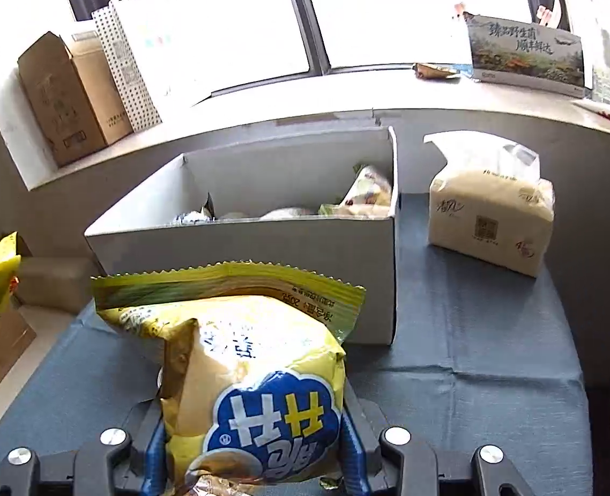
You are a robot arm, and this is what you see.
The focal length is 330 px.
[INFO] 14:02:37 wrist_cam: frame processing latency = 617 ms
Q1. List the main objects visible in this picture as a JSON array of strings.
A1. ["yellow snack bag", "open white box", "tissue pack", "brown cardboard box", "table with dark cloth", "window", "black gripper"]

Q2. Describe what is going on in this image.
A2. A gripper holds a yellow snack bag in front of an open white box on a table with a dark cloth, with a tissue pack to the right and a windowsill behind.

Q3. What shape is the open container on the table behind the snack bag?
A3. Rectangular, like a box

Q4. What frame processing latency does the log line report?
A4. 617 ms

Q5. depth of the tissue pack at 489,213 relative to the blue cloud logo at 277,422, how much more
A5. I'd say 0.217m.

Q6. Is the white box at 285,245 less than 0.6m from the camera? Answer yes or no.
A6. Yes

